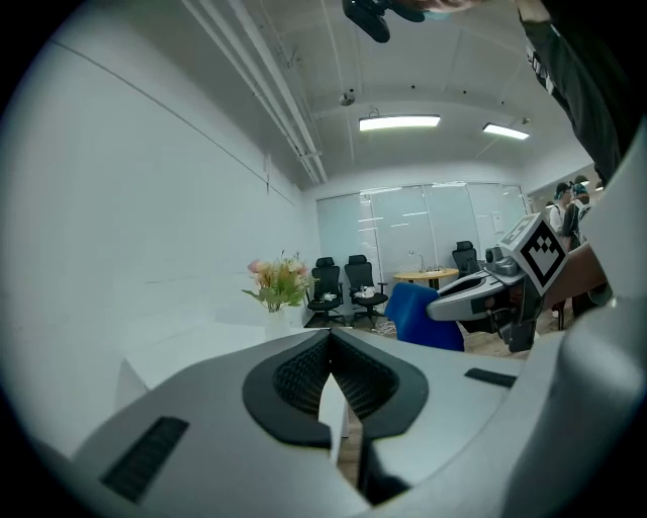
<question>Do you think pixel column 413, row 257 or the plant seen at column 278, row 285 is closer to the camera?
[A] the plant seen at column 278, row 285
[B] pixel column 413, row 257</question>
<answer>[A] the plant seen at column 278, row 285</answer>
<question>From where this photo was taken, how far away is pixel column 348, row 184?
[A] 134 cm
[B] 63 cm
[C] 288 cm</question>
<answer>[C] 288 cm</answer>
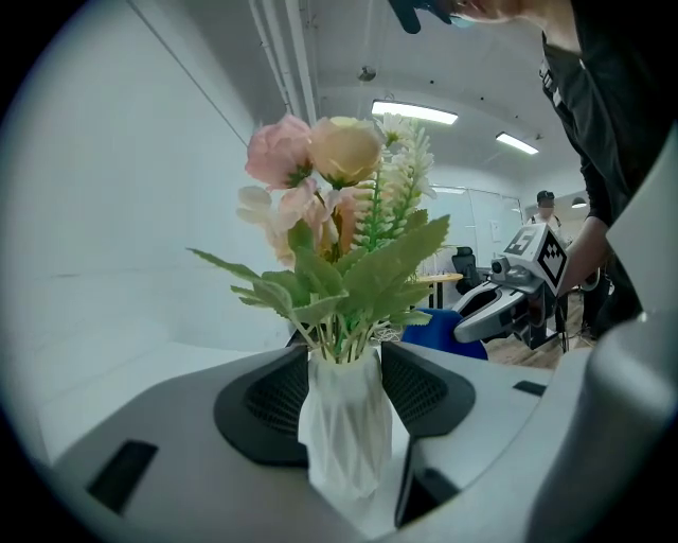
<question>Do you think pixel column 361, row 231 or pixel column 236, row 251 is closer to the camera?
[A] pixel column 361, row 231
[B] pixel column 236, row 251</question>
<answer>[A] pixel column 361, row 231</answer>
<question>From where this photo was taken, how far away is pixel column 206, row 229?
[A] 76 cm
[B] 37 cm</question>
<answer>[A] 76 cm</answer>
